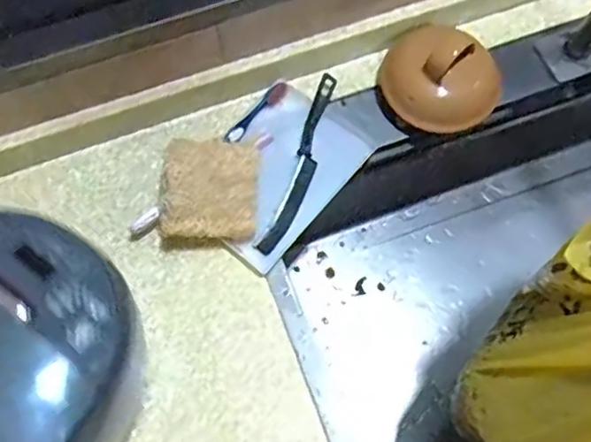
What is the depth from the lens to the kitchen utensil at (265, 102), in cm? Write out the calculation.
Edge pixels: (227, 141), (286, 82)
True span across the line of sight ~ 9.5 cm
Apparent span = sqrt((286 - 227)**2 + (141 - 82)**2) = 83 px
Focal length ~ 590 px
Depth = focal length * true span / apparent span = 590 * 9.5 / 83 = 67.5 cm
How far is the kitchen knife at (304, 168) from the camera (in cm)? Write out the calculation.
Edge pixels: (335, 80), (266, 254)
True span across the line of sight ~ 20.6 cm
Apparent span = sqrt((335 - 266)**2 + (254 - 80)**2) = 187 px
Depth = focal length * true span / apparent span = 590 * 20.6 / 187 = 65.0 cm
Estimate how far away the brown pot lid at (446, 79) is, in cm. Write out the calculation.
Edge pixels: (376, 82), (501, 82)
True span across the line of sight ~ 13.9 cm
Apparent span = 501 - 376 = 125 px
Depth = focal length * true span / apparent span = 590 * 13.9 / 125 = 65.6 cm
